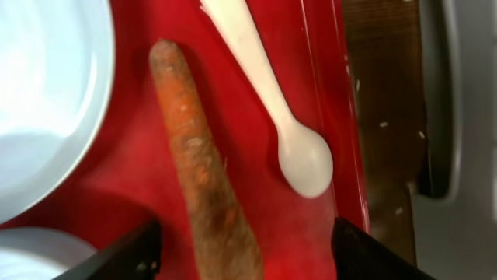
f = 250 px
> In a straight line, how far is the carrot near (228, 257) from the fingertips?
The carrot near (228, 257) is 0.043 meters away.
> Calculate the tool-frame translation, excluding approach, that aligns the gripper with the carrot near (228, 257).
The gripper should go 0.009 meters to the left and 0.037 meters down.
